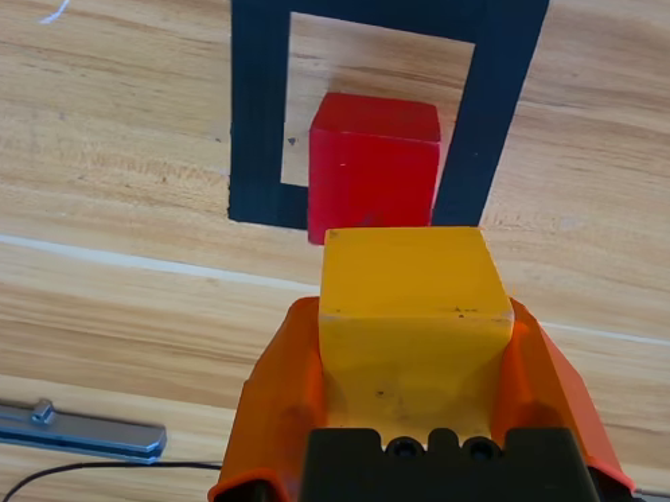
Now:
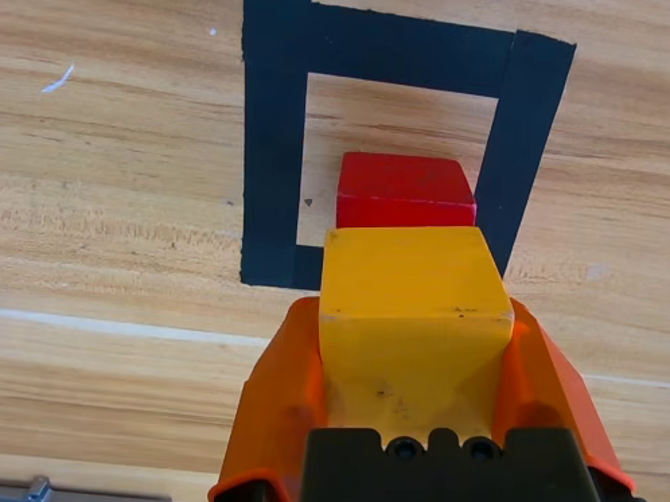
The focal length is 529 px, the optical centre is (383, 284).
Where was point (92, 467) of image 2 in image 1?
[91, 393]
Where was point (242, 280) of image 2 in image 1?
[230, 216]
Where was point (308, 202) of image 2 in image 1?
[292, 141]
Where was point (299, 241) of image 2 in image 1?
[283, 180]
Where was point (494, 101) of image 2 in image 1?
[471, 46]
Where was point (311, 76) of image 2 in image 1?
[294, 15]
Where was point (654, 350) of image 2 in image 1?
[626, 303]
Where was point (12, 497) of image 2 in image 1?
[18, 416]
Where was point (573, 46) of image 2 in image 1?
out of view
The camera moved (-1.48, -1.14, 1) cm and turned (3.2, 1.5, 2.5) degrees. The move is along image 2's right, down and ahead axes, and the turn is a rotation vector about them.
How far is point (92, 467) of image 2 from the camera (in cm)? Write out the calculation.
In image 1: (91, 393)
Lens distortion: small
With the camera's turn undone = (91, 393) rotated by (-3.2, -1.5, -2.5) degrees = (74, 439)
Disparity in y = 439 - 467 = -28 px
Pixels from centre = 439 - 284 = 155 px
Depth = (focal length * move down - pixels from centre * move ahead) / disparity = (529 * (-1.14) - 155 * 1) / (-28) = (-603.06 - 155) / (-28) = -758.06 / (-28) = 27.1 cm
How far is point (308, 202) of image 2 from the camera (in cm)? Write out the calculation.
In image 1: (292, 141)
Lens distortion: small
With the camera's turn undone = (292, 141) rotated by (-3.2, -1.5, -2.5) degrees = (273, 176)
Disparity in x = 273 - 308 = -35 px
Pixels from centre = 273 - 383 = -110 px
Depth = (focal length * move right - pixels from centre * move ahead) / disparity = (529 * (-1.48) - (-110) * 1) / (-35) = (-782.92 - (-110)) / (-35) = -672.92 / (-35) = 19.2 cm
